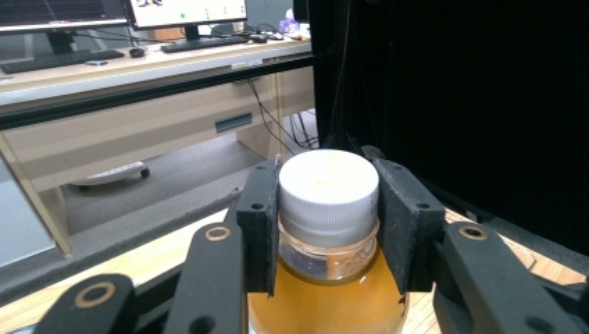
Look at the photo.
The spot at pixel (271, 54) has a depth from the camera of 152cm.
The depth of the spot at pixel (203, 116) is 148cm.
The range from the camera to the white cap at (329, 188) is 8cm.
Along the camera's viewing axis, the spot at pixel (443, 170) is 143cm out.
